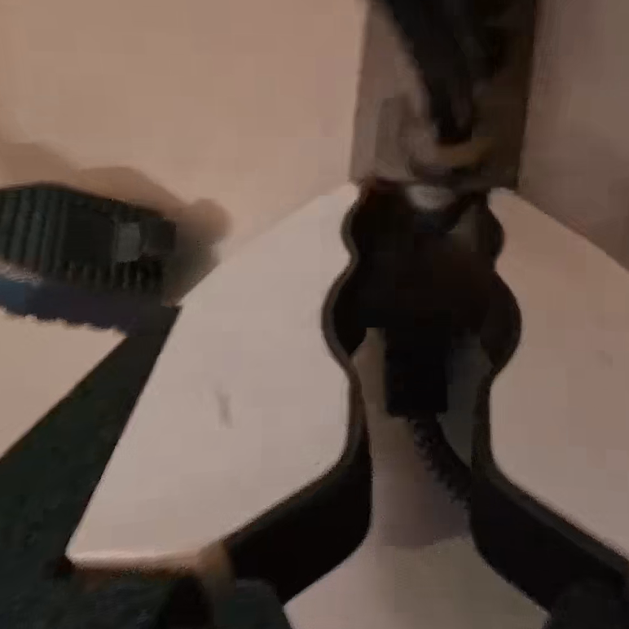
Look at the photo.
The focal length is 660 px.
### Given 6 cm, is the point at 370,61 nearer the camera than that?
No

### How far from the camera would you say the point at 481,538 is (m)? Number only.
0.078

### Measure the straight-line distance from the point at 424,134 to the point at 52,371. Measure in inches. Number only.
5.2

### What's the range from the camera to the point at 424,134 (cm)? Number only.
10.0

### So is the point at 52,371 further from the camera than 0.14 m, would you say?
Yes

